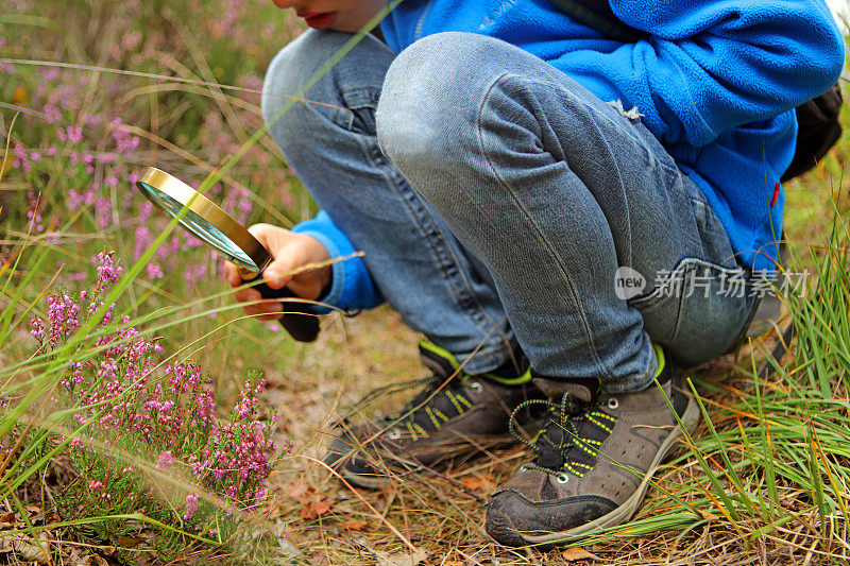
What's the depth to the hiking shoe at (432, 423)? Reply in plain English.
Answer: It's 36.8 inches away.
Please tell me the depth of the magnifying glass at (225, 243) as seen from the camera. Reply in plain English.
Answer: Roughly 31.3 inches from the viewpoint.
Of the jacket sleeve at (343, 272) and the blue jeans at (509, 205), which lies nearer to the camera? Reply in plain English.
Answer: Looks like the blue jeans.
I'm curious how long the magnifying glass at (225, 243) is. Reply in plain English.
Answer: It comes to about 7.2 inches.
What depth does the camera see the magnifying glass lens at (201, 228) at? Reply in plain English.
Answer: Depth: 31.1 inches.
